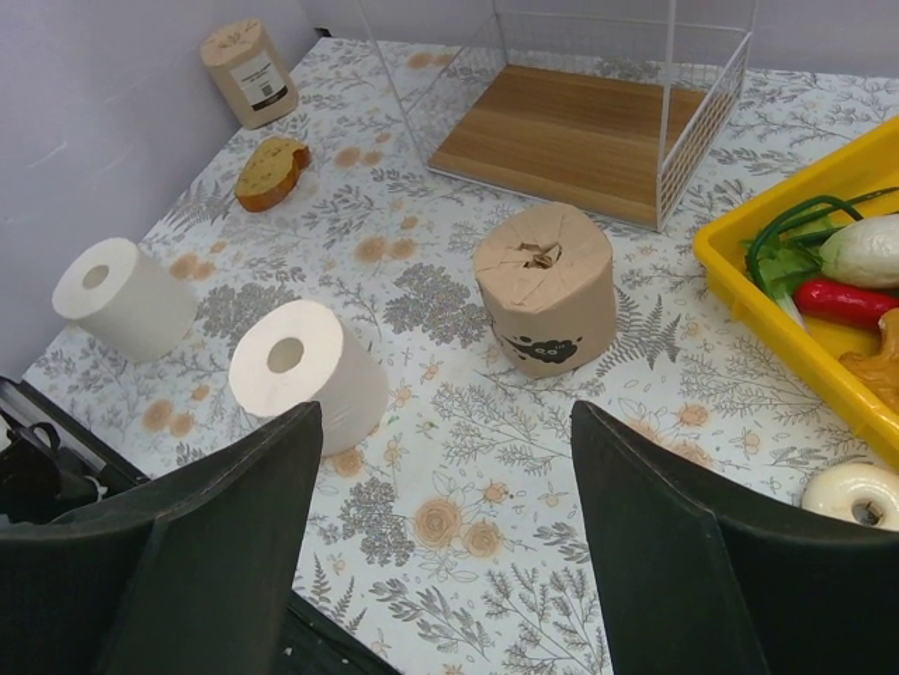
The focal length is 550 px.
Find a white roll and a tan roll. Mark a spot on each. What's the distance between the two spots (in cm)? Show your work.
White roll: pixel (302, 369), depth ≈ 45.4 cm
Tan roll: pixel (547, 288), depth ≈ 41.2 cm
Offset in the image plane ≈ 20.3 cm
Depth offset = 45.4 - 41.2 = 4.2 cm
Straight-line distance = sqrt(offset in the image plane^2 + depth offset^2) = sqrt(20.3^2 + 4.2^2) = 20.7 cm
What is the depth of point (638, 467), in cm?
9.6
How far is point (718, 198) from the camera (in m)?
0.537
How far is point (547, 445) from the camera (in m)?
0.466
